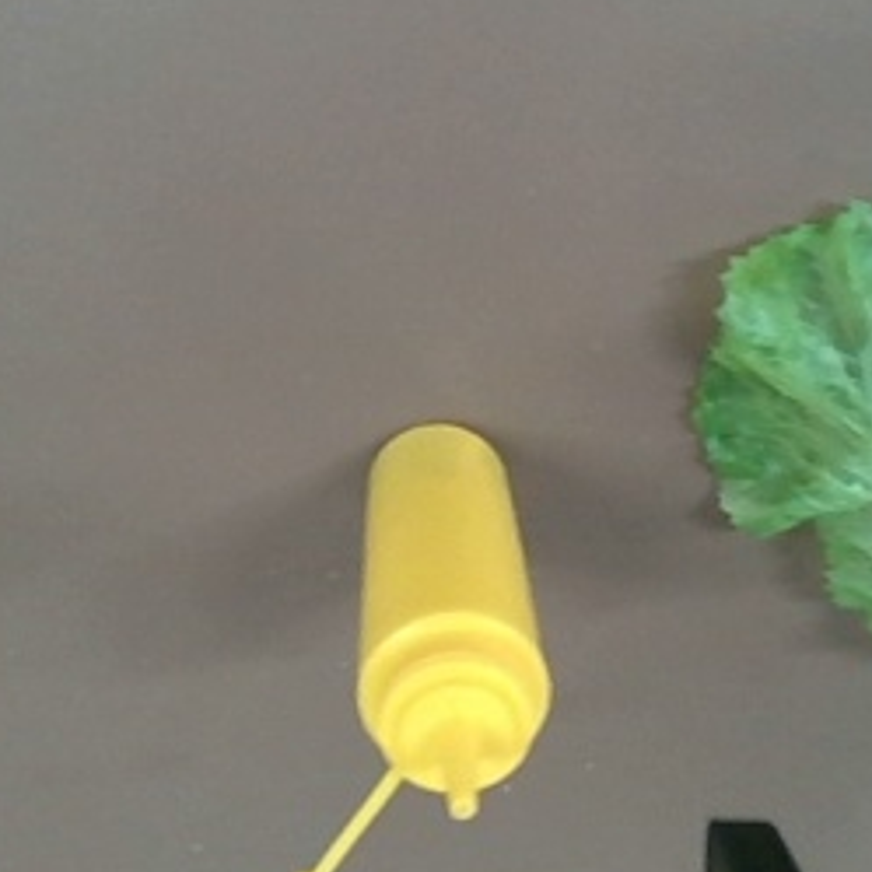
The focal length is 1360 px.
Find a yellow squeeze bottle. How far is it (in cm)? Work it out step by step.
Location: (457, 691)
Edges: (358, 673), (543, 714)
Apparent span = √((543 - 358)² + (714 - 673)²) = 189 px
Physical span ≈ 4.7 cm
Distance = focal length × physical span / apparent span = 1360 × 4.7 / 189 = 33.8 cm
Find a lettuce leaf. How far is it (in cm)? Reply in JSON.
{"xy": [870, 365], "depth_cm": 43.9}
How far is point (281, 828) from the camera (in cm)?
51.7
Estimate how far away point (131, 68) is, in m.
0.42
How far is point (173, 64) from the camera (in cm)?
42.2
